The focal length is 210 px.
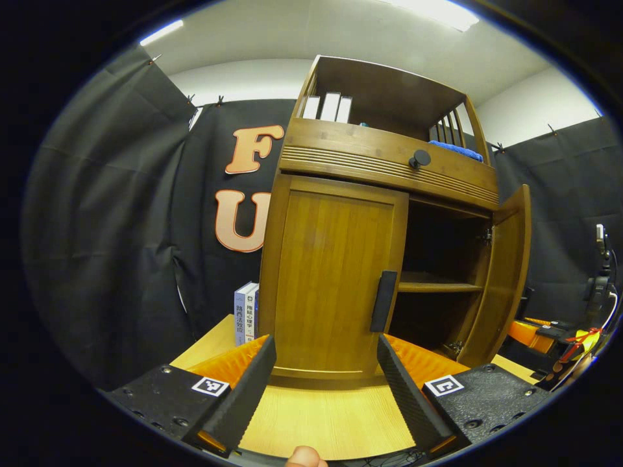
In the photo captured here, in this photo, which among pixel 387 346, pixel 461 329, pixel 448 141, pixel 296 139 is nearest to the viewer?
pixel 387 346

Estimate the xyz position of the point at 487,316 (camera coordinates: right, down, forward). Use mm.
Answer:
(416, 227, 323)

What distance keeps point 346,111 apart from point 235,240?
0.74m

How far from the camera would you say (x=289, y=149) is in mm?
374

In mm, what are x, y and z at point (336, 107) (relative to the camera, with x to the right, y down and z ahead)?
(58, -375, 451)

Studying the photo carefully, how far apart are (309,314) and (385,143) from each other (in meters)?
0.42

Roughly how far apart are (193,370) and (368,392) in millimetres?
556

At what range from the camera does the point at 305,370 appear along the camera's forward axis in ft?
1.23

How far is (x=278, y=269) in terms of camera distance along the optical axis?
0.37 m

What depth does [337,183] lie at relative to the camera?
0.38 m

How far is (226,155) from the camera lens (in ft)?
2.94

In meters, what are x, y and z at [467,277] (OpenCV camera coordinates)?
(0.429, 0.137, 0.445)

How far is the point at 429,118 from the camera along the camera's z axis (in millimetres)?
656

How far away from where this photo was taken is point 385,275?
34.0 cm

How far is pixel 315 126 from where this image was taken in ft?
1.25

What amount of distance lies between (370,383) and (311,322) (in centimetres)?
34.0

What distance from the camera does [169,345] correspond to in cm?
70.1

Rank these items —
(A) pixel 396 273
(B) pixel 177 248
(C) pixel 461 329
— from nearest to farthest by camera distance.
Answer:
(A) pixel 396 273
(C) pixel 461 329
(B) pixel 177 248

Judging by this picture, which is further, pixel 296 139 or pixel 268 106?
pixel 268 106

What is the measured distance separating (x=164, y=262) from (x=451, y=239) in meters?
1.15

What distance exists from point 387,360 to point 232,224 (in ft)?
2.94

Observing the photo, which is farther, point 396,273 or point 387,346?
point 396,273

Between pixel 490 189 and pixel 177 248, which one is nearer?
pixel 490 189
